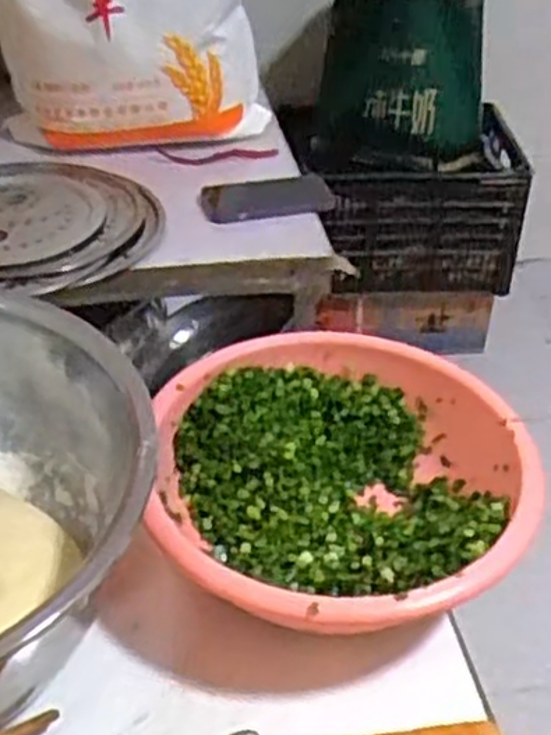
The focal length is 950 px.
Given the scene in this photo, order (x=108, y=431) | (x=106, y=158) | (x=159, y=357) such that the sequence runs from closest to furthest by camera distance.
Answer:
(x=108, y=431) → (x=106, y=158) → (x=159, y=357)

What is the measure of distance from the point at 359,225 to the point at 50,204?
3.151 feet

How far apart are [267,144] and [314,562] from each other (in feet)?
2.320

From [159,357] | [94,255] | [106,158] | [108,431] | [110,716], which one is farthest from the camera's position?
[159,357]

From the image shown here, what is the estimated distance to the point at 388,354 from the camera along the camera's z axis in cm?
81.2

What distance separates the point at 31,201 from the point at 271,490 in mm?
525

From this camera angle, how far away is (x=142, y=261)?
1.021 m

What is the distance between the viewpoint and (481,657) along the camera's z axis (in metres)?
1.558

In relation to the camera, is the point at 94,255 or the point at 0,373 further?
the point at 94,255

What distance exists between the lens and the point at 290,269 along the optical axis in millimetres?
1042

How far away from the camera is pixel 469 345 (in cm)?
217.2

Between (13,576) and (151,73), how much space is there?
0.733 metres

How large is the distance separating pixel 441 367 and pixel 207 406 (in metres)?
0.198

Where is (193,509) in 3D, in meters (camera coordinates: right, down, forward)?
(-0.065, 0.112, 0.749)

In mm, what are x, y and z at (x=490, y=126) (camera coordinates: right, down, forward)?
(495, -556, 2197)

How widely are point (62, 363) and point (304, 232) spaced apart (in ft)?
1.339

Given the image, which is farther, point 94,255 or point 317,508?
point 94,255

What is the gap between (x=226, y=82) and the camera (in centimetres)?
121.2

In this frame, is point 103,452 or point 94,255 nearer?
point 103,452

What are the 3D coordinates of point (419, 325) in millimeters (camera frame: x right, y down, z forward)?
(319, -93, 2120)

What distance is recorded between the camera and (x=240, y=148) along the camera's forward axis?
4.075ft

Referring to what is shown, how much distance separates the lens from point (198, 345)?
4.892 feet

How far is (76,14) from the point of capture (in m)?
1.121
